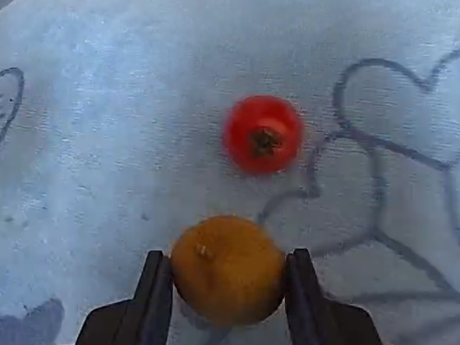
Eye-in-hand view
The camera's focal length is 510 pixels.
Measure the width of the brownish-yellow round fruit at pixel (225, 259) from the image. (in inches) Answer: 1.0
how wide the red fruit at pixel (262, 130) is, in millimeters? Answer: 28
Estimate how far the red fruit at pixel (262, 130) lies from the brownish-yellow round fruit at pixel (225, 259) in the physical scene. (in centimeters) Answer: 6.7
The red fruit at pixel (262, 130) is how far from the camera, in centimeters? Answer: 17.2
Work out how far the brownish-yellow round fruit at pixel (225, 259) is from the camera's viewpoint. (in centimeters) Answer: 11.2
